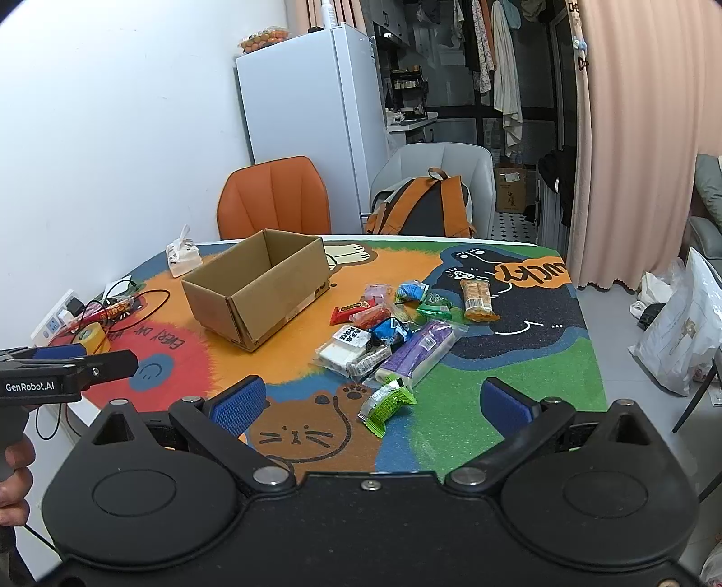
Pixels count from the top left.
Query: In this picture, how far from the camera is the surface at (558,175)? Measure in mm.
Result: 1590mm.
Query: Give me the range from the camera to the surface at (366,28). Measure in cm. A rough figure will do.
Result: 140cm.
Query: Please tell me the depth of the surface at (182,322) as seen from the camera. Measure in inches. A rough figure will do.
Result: 23in.
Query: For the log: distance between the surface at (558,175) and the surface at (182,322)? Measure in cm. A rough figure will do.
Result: 188cm.
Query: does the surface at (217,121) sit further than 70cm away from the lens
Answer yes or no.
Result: Yes.
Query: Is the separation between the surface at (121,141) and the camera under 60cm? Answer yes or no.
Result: No.
